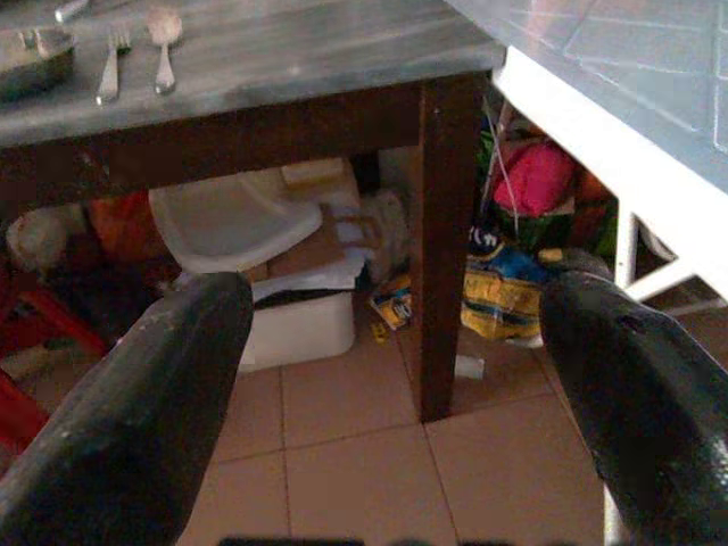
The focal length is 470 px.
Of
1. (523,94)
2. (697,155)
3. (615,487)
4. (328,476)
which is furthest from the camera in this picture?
(328,476)

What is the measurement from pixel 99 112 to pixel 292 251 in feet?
1.63

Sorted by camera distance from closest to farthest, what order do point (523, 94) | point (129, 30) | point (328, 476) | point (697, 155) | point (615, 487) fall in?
point (615, 487) < point (697, 155) < point (523, 94) < point (129, 30) < point (328, 476)

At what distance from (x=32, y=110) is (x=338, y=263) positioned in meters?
0.55

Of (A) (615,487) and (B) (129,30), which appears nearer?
(A) (615,487)

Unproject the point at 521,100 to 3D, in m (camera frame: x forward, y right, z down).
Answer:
(0.395, 0.132, -0.150)

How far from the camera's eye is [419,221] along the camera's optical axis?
553 millimetres

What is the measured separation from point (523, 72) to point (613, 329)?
14.24 inches

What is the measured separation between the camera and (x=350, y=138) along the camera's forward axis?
1.510 feet

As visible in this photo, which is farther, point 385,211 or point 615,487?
point 385,211

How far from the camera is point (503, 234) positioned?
1.17 m

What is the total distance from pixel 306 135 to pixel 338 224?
45.3 cm

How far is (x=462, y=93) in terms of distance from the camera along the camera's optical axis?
43.5cm

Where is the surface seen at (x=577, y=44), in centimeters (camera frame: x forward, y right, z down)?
(37.5, 17.2, -18.9)

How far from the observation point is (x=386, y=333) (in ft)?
3.26

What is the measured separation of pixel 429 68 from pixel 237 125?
0.602ft

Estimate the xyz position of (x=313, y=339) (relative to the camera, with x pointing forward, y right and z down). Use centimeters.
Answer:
(96.4, -11.3, 13.5)

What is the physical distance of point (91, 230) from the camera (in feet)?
3.16

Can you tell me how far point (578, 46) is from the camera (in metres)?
0.37

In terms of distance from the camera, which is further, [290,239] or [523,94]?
[290,239]

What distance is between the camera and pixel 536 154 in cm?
103.0

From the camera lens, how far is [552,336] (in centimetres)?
9.5

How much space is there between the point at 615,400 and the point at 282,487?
33.13 inches
